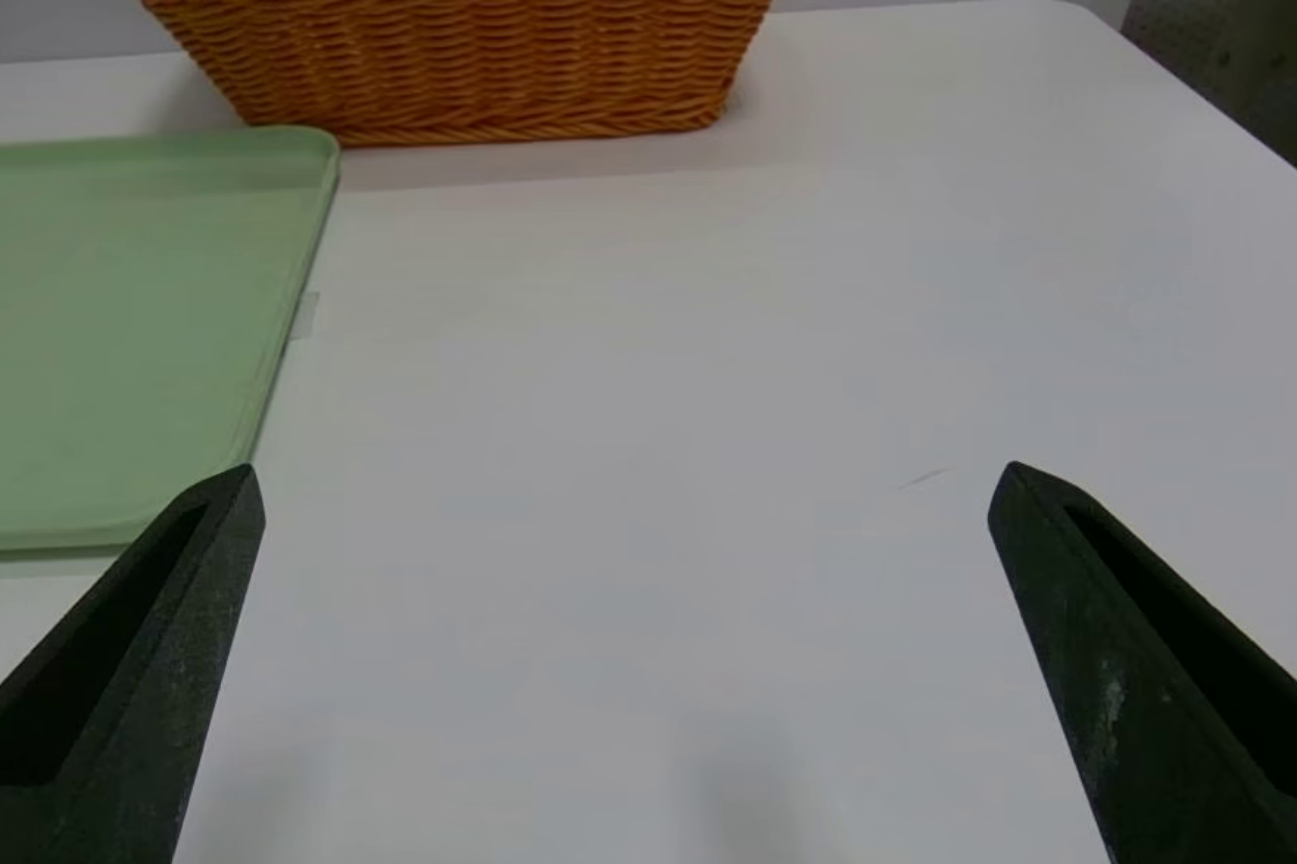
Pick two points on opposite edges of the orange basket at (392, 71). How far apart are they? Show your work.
Real span ~ 23.3 cm
Edge pixels: (205, 72), (733, 72)
Span in pixels = 733 - 205 = 528 px
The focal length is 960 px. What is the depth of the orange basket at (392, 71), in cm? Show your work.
Depth = focal length * real span / span in pixels = 960 * 23.3 / 528 = 42.4 cm
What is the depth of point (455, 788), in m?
0.210
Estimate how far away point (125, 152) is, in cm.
44.7
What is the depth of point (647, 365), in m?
0.316
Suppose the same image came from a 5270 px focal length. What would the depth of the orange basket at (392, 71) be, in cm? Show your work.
Depth = focal length * real span / span in pixels = 5270 * 23.3 / 528 = 232.6 cm
